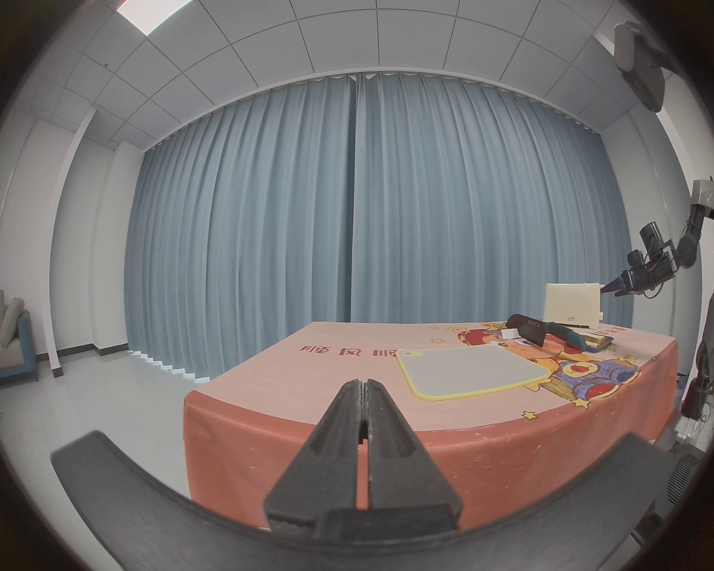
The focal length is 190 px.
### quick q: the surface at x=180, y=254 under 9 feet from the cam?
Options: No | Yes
Yes

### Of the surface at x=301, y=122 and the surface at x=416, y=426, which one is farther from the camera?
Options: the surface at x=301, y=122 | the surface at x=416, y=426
the surface at x=301, y=122

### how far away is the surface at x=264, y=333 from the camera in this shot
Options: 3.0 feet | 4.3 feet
4.3 feet

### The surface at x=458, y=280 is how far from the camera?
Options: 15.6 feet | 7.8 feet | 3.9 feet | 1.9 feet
3.9 feet

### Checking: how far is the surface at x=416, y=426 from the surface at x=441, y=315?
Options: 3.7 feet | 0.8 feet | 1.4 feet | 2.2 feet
3.7 feet

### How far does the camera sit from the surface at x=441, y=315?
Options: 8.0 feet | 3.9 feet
3.9 feet

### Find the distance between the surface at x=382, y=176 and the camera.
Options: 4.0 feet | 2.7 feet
4.0 feet

